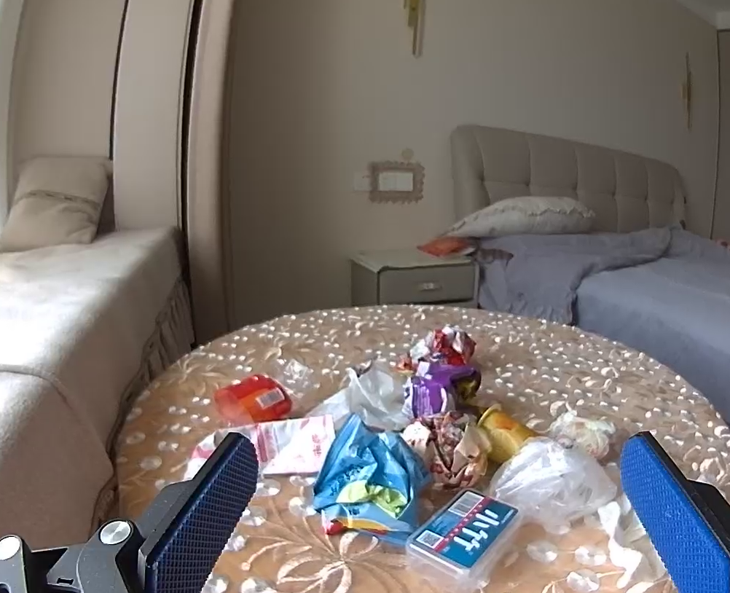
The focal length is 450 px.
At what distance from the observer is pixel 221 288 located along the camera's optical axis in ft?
4.419

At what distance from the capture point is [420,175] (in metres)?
2.096

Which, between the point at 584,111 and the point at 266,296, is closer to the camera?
the point at 266,296

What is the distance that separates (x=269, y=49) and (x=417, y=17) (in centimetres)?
72.5

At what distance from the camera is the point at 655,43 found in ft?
7.498

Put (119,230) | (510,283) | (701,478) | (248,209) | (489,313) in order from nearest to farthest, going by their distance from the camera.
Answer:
(701,478) → (489,313) → (119,230) → (510,283) → (248,209)

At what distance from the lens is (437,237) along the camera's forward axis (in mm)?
2047

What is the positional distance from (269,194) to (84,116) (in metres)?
0.890

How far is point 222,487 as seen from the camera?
0.096m

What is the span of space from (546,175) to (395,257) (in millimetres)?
970

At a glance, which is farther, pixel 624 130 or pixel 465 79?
pixel 624 130

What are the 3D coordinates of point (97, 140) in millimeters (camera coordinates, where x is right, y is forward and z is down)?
(-960, 1314, -545)

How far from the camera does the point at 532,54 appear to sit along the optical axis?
2087 millimetres

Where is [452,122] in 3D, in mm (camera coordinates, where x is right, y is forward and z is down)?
(406, 2069, -865)

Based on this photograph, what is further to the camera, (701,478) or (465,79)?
(465,79)

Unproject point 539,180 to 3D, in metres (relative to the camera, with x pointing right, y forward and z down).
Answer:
(0.895, 2.167, -0.620)

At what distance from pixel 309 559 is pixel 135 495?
17.7cm

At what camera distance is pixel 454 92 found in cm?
203.4

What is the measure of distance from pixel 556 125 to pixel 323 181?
1.349 m

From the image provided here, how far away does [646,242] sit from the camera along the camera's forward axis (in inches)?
73.96

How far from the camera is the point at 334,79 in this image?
1.855 m

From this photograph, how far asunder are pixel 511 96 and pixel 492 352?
194.0 centimetres

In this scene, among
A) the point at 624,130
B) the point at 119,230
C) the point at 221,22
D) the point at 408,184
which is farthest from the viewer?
the point at 624,130
